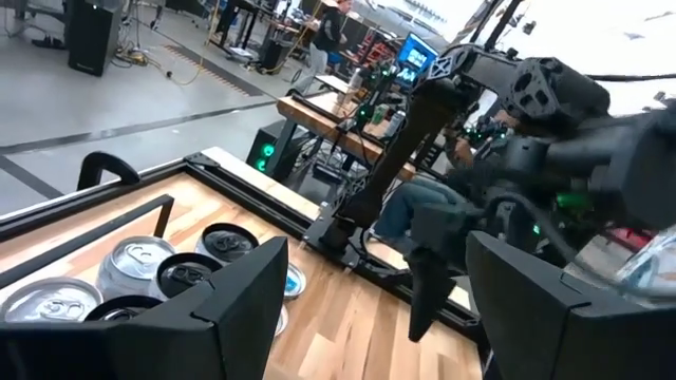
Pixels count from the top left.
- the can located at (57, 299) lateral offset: 20.6 centimeters to the left
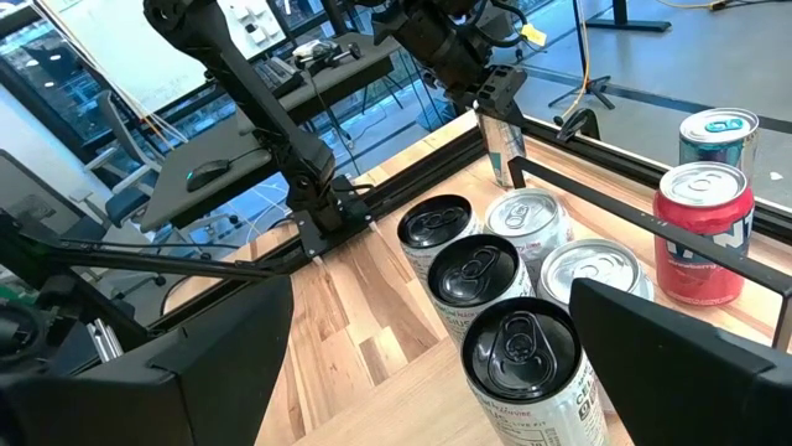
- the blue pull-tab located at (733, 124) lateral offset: 26.2 centimeters to the right
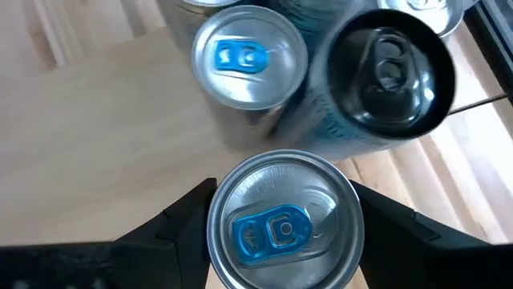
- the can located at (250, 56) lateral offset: 1.6 centimeters to the left
